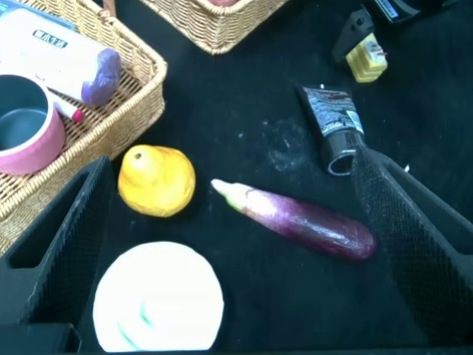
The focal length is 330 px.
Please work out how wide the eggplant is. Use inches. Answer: Best guess: 1.5 in.
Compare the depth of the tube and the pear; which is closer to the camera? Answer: The pear, it seems.
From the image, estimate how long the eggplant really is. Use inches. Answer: Estimated 6.6 in.
